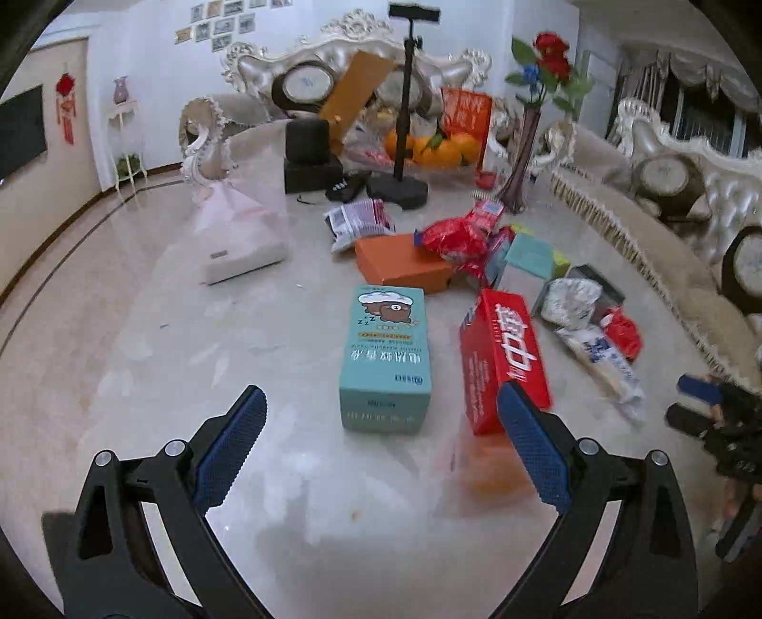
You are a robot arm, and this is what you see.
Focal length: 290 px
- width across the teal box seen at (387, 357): 0.05 m
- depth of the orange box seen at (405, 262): 0.26 m
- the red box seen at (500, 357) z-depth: 0.16 m
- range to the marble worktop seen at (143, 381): 0.17 m
